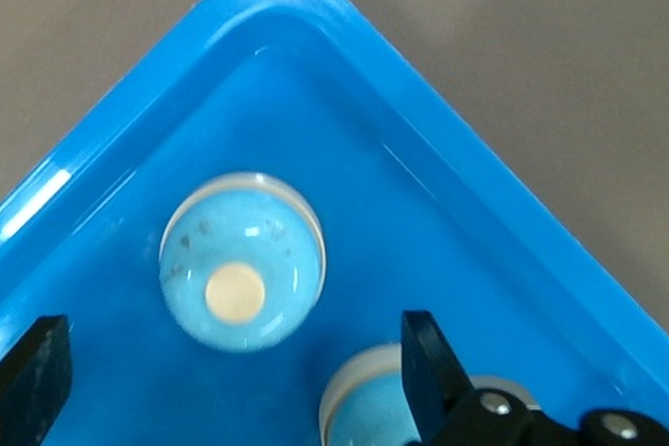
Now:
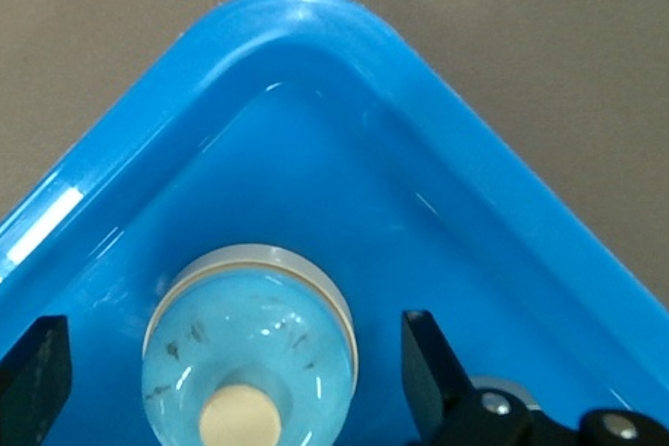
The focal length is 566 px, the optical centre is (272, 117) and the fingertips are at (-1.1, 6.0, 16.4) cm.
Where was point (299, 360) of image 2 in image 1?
[280, 250]
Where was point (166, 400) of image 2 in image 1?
[179, 280]
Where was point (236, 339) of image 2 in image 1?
[233, 233]
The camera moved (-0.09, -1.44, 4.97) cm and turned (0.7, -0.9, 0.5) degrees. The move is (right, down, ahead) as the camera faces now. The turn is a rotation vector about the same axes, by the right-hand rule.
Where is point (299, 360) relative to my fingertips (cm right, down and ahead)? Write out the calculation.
Same point in image 1: (280, 250)
Lens distortion: small
Corrected for the turn = (280, 250) rotated by (-0.7, 0.9, -0.5) degrees = (290, 257)
Disparity in y = 257 - 360 = -103 px
Pixels from centre = 257 - 117 = 140 px
Depth = (focal length · move down - pixels from centre · move ahead) / disparity = (566 · (-1.44) - 140 · 4.97) / (-103) = (-815.04 - 695.8) / (-103) = -1510.84 / (-103) = 14.7 cm
Right of the camera = (x - centre x) · depth / focal length = (299 - 272) · 14.7 / 566 = 0.7 cm
Down from the camera = (y - centre y) · depth / focal length = (360 - 117) · 14.7 / 566 = 6.3 cm
Offset = (right, down, depth) - fingertips = (0.7, 6.3, 14.7) - (-1.1, 6.0, 16.4) = (1.8, 0.3, -1.7) cm
Between the fingers? yes
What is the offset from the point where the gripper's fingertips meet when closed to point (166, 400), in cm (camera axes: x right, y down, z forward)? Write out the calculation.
Same point in image 1: (179, 280)
Lens distortion: small
Corrected for the turn = (179, 280) rotated by (-0.7, 0.9, -0.5) degrees = (189, 288)
Disparity in y = 288 - 400 = -112 px
Pixels from centre = 288 - 117 = 171 px
Depth = (focal length · move down - pixels from centre · move ahead) / disparity = (566 · (-1.44) - 171 · 4.97) / (-112) = (-815.04 - 849.87) / (-112) = -1664.91 / (-112) = 14.9 cm
Right of the camera = (x - centre x) · depth / focal length = (166 - 272) · 14.9 / 566 = -2.8 cm
Down from the camera = (y - centre y) · depth / focal length = (400 - 117) · 14.9 / 566 = 7.4 cm
Offset = (right, down, depth) - fingertips = (-2.8, 7.4, 14.9) - (-1.1, 6.0, 16.4) = (-1.7, 1.4, -1.5) cm
Between the fingers? maybe
